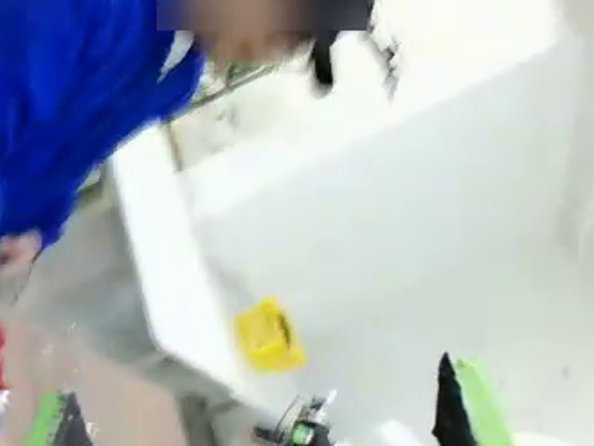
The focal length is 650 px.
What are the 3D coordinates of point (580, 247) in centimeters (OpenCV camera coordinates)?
(177.7, 15.3, 383.2)

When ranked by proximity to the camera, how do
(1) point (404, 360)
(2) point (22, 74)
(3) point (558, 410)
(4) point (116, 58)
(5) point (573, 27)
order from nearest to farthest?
(2) point (22, 74) → (4) point (116, 58) → (5) point (573, 27) → (3) point (558, 410) → (1) point (404, 360)

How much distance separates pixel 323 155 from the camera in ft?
8.598

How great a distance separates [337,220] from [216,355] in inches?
46.60

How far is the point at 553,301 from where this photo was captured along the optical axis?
12.680 ft

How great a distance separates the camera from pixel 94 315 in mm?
2517

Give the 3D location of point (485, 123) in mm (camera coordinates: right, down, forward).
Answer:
(825, -430, 2753)

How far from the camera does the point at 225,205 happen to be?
106.62 inches

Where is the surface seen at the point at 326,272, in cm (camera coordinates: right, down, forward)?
(16.2, 26.6, 350.9)

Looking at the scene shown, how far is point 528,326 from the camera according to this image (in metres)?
3.856

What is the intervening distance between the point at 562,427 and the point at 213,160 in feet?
8.470

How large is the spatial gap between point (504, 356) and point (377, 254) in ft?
3.668

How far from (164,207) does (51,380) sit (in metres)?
1.237

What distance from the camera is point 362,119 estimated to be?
2.589 m

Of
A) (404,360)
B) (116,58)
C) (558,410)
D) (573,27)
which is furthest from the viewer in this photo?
(404,360)

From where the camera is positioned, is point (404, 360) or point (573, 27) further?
point (404, 360)

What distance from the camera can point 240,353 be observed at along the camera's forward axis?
102.34 inches

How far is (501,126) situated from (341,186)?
0.772 metres

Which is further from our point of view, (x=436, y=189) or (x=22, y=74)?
(x=436, y=189)

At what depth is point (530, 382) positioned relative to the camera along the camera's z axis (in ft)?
12.209

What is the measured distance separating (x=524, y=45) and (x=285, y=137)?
41.52 inches

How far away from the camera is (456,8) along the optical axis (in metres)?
3.347

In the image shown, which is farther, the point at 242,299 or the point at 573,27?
the point at 242,299
